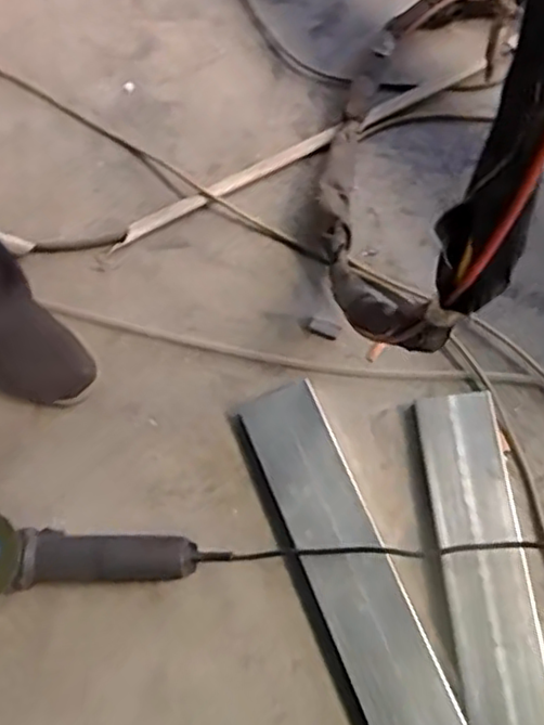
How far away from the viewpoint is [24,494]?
965mm

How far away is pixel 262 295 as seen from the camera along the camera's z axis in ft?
3.337

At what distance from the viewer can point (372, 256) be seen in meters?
1.020

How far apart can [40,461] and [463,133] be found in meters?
0.775

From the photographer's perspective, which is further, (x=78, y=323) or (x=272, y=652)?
(x=78, y=323)

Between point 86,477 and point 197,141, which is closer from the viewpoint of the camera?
point 86,477

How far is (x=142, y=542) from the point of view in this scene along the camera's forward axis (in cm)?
88.8

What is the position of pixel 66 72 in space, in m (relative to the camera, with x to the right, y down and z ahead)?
(-0.336, -0.475, 1.154)

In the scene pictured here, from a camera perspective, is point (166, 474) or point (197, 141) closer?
point (166, 474)

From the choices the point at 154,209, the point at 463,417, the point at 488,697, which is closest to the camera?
the point at 488,697

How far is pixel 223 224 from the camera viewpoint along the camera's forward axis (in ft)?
3.465

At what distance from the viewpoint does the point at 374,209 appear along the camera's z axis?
3.415 ft

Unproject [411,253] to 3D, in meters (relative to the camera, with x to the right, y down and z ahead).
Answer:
(0.201, -0.158, 1.016)

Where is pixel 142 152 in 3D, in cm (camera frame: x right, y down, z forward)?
(-19.9, -32.4, 109.2)

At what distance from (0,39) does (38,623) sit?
917 mm

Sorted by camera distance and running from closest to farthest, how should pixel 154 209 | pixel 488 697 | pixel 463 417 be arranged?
pixel 488 697 < pixel 463 417 < pixel 154 209

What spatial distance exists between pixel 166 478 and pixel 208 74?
648 mm

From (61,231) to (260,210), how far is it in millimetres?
300

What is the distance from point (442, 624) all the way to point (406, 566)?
0.077 m

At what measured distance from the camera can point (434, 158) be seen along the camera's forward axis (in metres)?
1.069

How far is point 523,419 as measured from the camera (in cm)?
93.0

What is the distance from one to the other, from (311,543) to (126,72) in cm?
79.5

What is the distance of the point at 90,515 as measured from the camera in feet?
3.125
